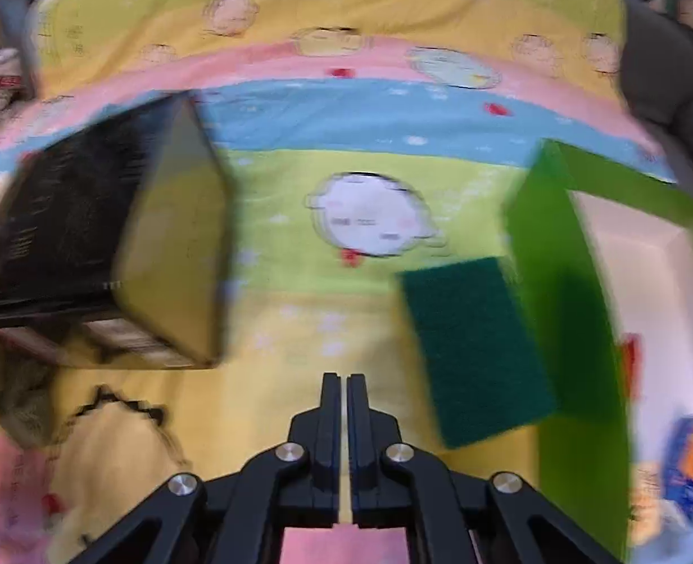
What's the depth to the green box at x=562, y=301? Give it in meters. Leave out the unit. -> 0.14
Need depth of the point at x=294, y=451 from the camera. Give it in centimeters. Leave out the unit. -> 8
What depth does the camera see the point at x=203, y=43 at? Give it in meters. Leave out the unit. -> 0.36
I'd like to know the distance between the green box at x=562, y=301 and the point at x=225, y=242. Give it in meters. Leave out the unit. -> 0.19
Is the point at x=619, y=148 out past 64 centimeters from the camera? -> no
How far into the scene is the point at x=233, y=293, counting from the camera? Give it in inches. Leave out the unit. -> 7
